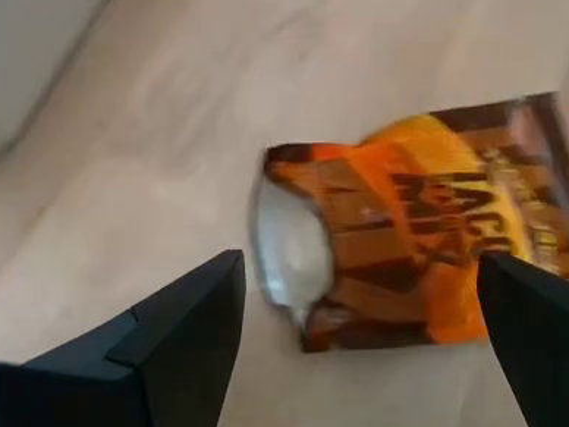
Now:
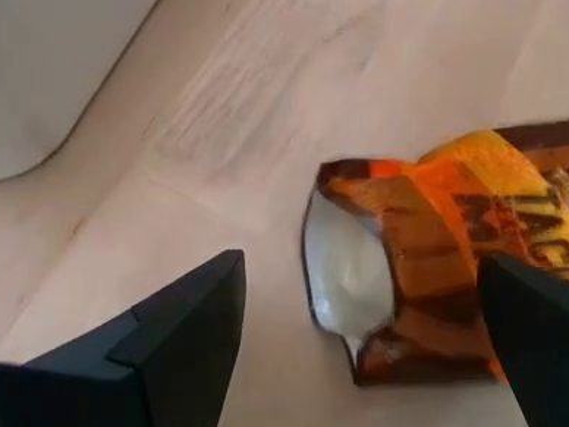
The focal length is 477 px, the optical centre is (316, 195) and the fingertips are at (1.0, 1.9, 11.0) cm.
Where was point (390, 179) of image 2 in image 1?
[331, 162]
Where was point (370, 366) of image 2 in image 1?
[316, 333]
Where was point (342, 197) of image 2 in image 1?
[285, 180]
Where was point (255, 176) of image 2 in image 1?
[206, 163]
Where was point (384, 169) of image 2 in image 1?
[325, 153]
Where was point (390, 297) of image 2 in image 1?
[329, 269]
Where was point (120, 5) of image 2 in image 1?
[69, 5]
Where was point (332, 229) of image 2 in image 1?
[277, 210]
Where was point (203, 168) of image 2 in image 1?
[155, 158]
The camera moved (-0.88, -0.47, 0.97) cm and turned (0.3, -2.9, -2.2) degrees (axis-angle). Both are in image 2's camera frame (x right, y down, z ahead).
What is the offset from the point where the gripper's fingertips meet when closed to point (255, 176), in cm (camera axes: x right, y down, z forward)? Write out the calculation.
Match in image 1: (206, 163)
Lens distortion: small
With the camera's turn undone = (206, 163) rotated by (-0.3, 2.9, 2.2) degrees = (232, 162)
Disparity in x = 232 − 255 = -23 px
Pixels from centre = 232 − 316 = -84 px
Depth = (focal length × move right − pixels from centre × move ahead) ÷ disparity = (477 × (-0.88) − (-84) × 0.97) ÷ (-23) = (-419.76 − (-81.48)) ÷ (-23) = -338.28 ÷ (-23) = 14.7 cm
Right of the camera = (x − centre x) × depth ÷ focal length = (255 − 316) × 14.7 ÷ 477 = -1.9 cm
Down from the camera = (y − centre y) × depth ÷ focal length = (176 − 195) × 14.7 ÷ 477 = -0.6 cm
Offset = (right, down, depth) − fingertips = (-1.9, -0.6, 14.7) − (1.0, 1.9, 11.0) = (-2.9, -2.5, 3.7) cm
Between the fingers? no
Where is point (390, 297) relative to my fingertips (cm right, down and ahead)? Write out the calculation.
Match in image 1: (329, 269)
Lens distortion: small
With the camera's turn undone = (329, 269) rotated by (-0.3, 2.9, 2.2) degrees = (350, 273)
Disparity in x = 350 − 390 = -40 px
Pixels from centre = 350 − 316 = 34 px
Depth = (focal length × move right − pixels from centre × move ahead) ÷ disparity = (477 × (-0.88) − 34 × 0.97) ÷ (-40) = (-419.76 − 32.98) ÷ (-40) = -452.74 ÷ (-40) = 11.3 cm
Right of the camera = (x − centre x) × depth ÷ focal length = (390 − 316) × 11.3 ÷ 477 = 1.8 cm
Down from the camera = (y − centre y) × depth ÷ focal length = (297 − 195) × 11.3 ÷ 477 = 2.4 cm
Offset = (right, down, depth) − fingertips = (1.8, 2.4, 11.3) − (1.0, 1.9, 11.0) = (0.8, 0.5, 0.3) cm
Between the fingers? yes
